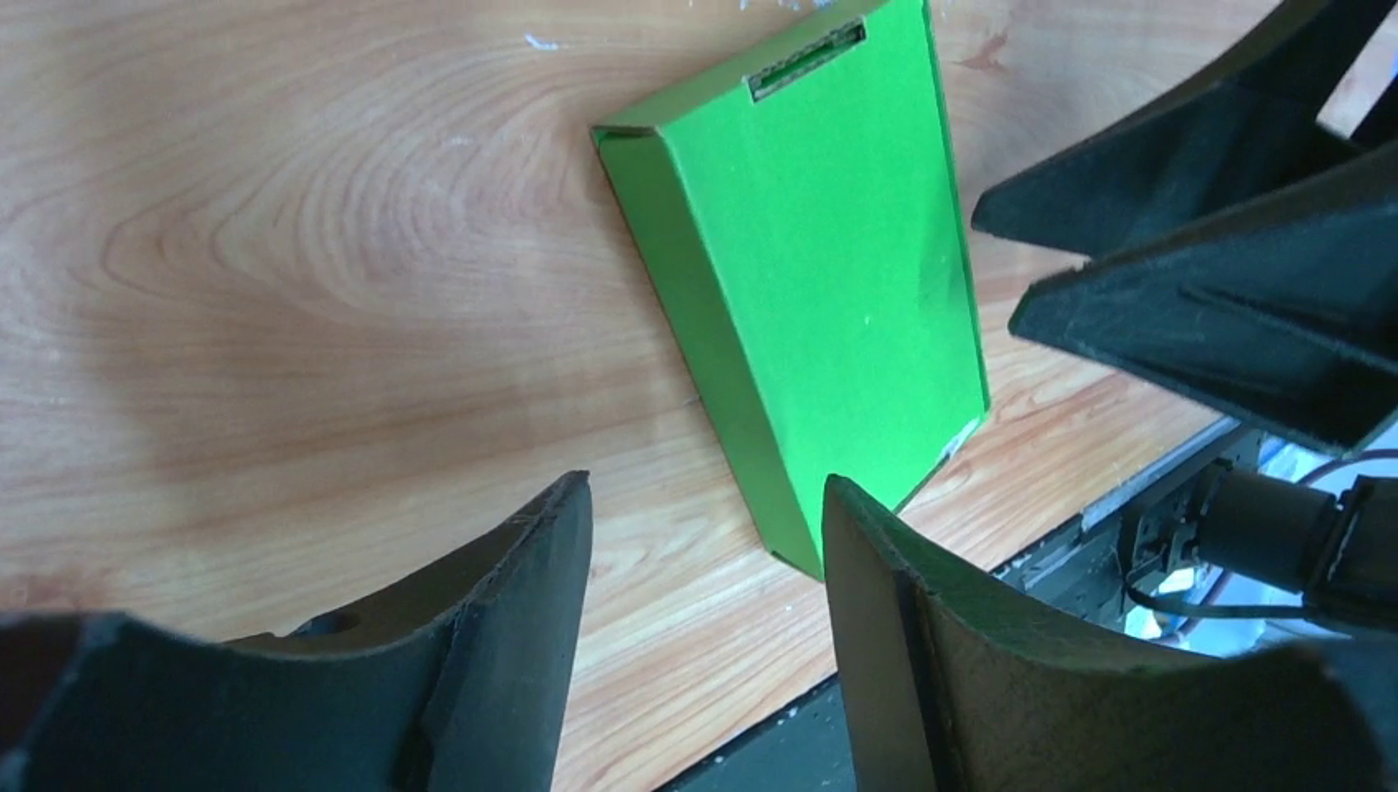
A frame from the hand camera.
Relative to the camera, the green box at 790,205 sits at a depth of 0.151 m.
